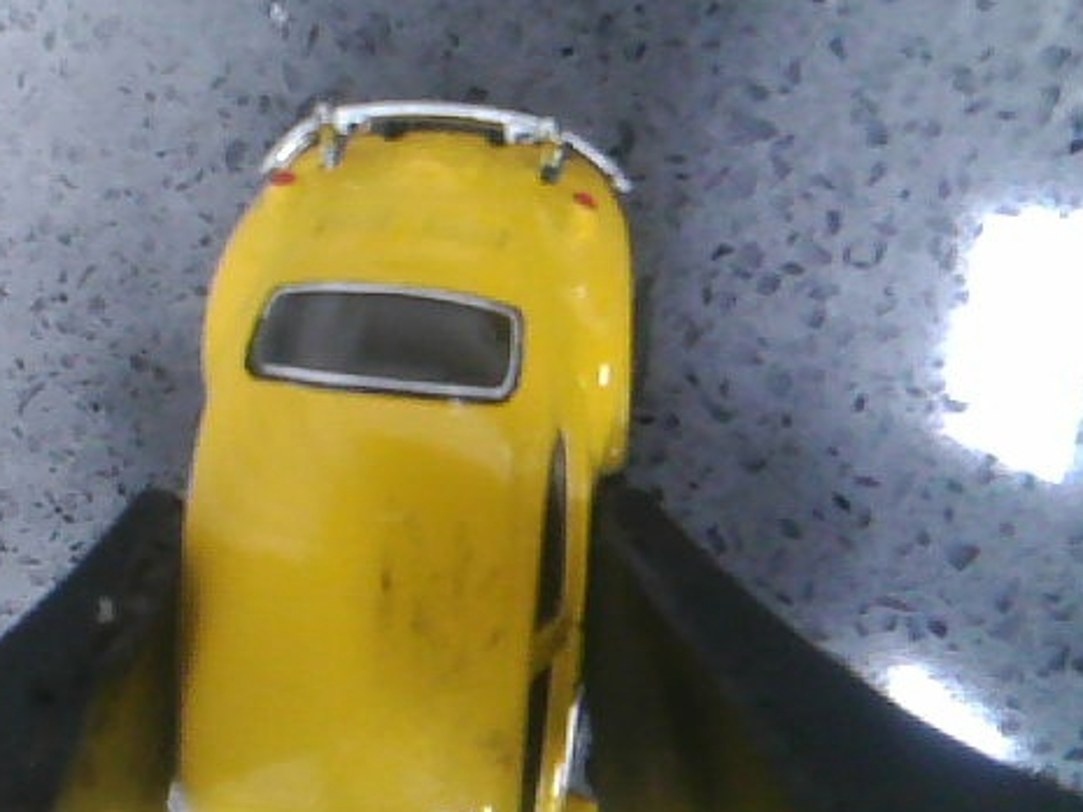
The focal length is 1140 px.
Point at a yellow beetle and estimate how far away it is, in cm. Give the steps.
Position in the image: (418, 331)
Edge pixels: (189, 497), (588, 527)
Size in the image = √((588 - 189)² + (527 - 497)²) = 400 px
True size ≈ 3.7 cm
Distance from the camera = focal length · true size / size in the image = 1140 · 3.7 / 400 = 10.5 cm
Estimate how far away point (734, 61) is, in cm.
12.5
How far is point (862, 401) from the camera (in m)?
0.125
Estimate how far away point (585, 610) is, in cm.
10.6
